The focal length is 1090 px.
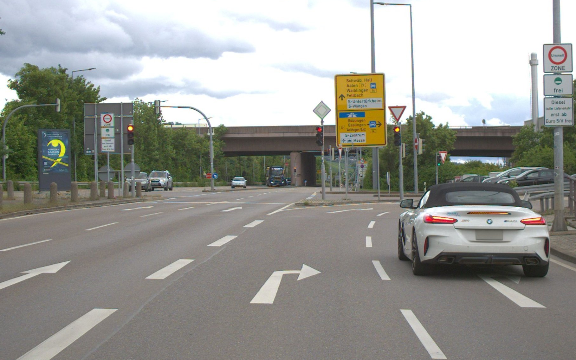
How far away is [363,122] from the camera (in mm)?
48408

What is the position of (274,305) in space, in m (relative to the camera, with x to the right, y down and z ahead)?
(-0.15, 1.37, 11.99)

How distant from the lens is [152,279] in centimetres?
1424

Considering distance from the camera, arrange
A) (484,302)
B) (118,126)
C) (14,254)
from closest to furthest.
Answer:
(484,302) → (14,254) → (118,126)

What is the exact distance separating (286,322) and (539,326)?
2465mm

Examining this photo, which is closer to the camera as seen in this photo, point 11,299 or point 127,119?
point 11,299

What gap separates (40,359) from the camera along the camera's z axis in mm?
8431

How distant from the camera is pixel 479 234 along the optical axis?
14.1 metres

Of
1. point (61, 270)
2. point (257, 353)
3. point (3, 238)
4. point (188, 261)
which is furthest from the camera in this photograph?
point (3, 238)

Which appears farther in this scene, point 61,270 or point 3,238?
point 3,238

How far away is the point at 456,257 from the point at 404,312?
2824 mm

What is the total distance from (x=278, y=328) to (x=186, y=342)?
115 centimetres

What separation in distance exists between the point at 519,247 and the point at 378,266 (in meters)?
3.15

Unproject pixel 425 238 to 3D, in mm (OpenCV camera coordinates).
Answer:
(1923, 807, 15139)

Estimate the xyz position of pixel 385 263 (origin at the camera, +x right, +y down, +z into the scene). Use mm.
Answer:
(1551, 1318, 17199)

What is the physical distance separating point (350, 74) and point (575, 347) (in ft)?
130

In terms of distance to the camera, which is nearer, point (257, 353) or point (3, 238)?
point (257, 353)

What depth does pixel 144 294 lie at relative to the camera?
41.4 ft

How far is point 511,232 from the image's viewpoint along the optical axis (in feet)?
46.2

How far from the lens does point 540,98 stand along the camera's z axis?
22.1m

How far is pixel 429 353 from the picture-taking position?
29.5ft

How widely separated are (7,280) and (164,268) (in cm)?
243

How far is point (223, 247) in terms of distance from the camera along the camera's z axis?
20.1 meters
